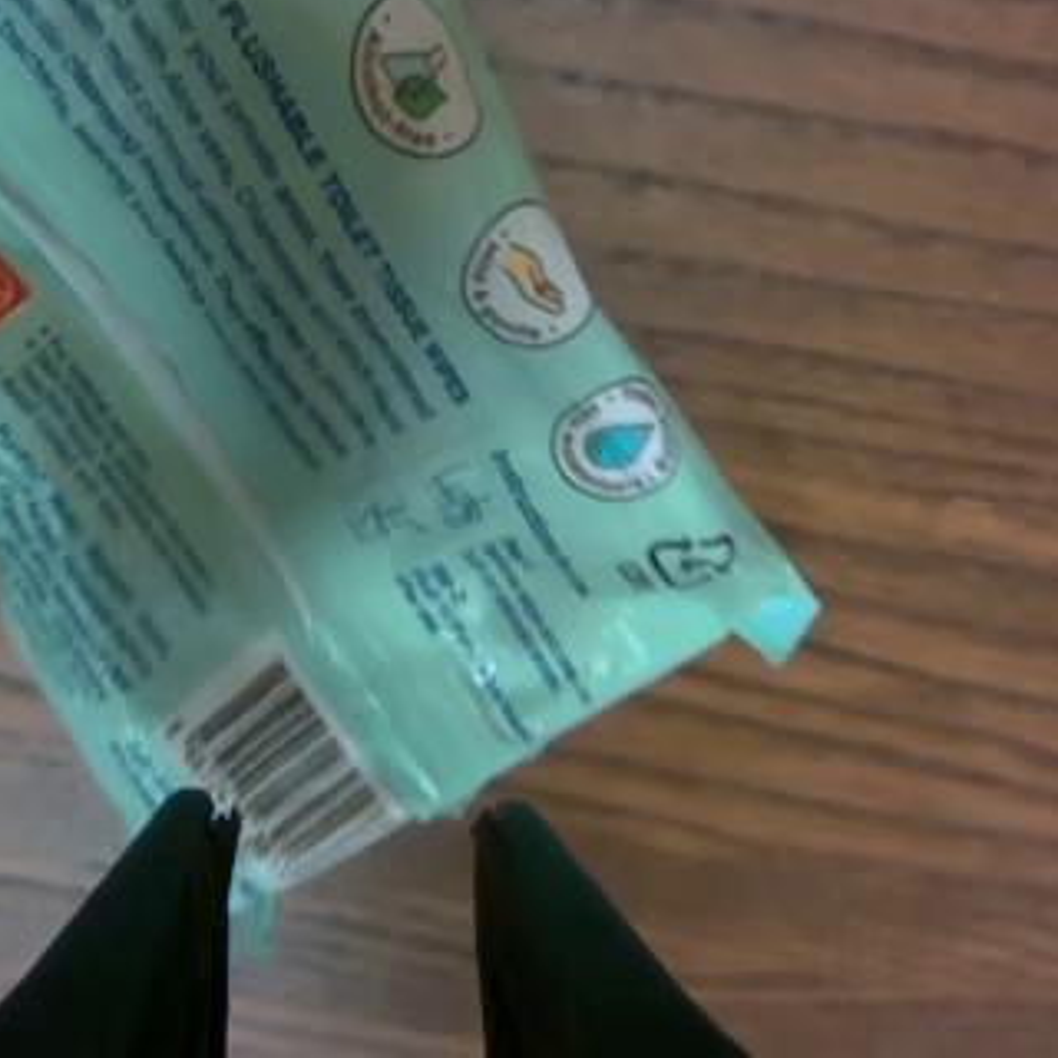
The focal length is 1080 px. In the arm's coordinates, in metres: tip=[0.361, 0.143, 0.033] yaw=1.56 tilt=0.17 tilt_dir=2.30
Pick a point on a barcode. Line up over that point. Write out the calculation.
Barcode: pixel (262, 745)
Going straight down, the gripper lands at: (351, 696)
Gap right in the picture ≈ -0.010 m
Gap up in the picture ≈ -0.005 m
Picture right, in the arm's axes = (cos(yaw), sin(yaw)) = (cos(1.56), sin(1.56)) = (0.011, 1.000)
Picture up, in the arm's axes = (-sin(yaw), cos(yaw)) = (-1.000, 0.011)
Move = gap right × picture right + gap up × picture up = -0.010 × (0.011, 1.000) + (-0.005) × (-1.000, 0.011) = (0.005, -0.010) m
Goal = tip + move = (0.361, 0.143) + (0.005, -0.010) = (0.366, 0.133) m
Distance to move = √(0.005² + (-0.010)²) = 0.011 m
Lined up before moving (within 0.02 m)? 0.011 < 0.02, so yes
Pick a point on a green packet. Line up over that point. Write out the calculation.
Green packet: pixel (54, 120)
Going straight down, the gripper lands at: (351, 696)
Gap right in the picture ≈ -0.028 m
Gap up in the picture ≈ 0.061 m
Picture right, in the arm's axes = (cos(yaw), sin(yaw)) = (cos(1.56), sin(1.56)) = (0.011, 1.000)
Picture up, in the arm's axes = (-sin(yaw), cos(yaw)) = (-1.000, 0.011)
Move = gap right × picture right + gap up × picture up = -0.028 × (0.011, 1.000) + 0.061 × (-1.000, 0.011) = (-0.061, -0.027) m
Goal = tip + move = (0.361, 0.143) + (-0.061, -0.027) = (0.300, 0.116) m
Distance to move = √((-0.061)² + (-0.027)²) = 0.067 m
Lined up before moving (within 0.02 m)? 0.067 ≥ 0.02, so no
